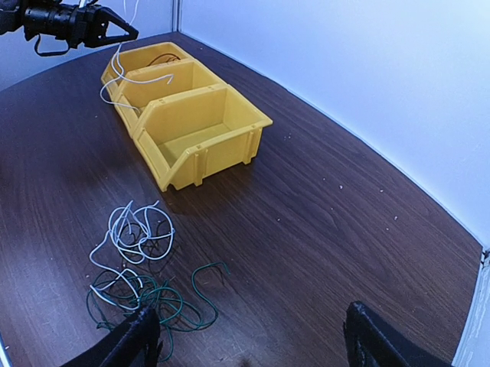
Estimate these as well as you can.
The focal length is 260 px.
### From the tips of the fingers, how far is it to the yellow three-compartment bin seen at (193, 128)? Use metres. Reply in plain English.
Approximately 0.387 m.

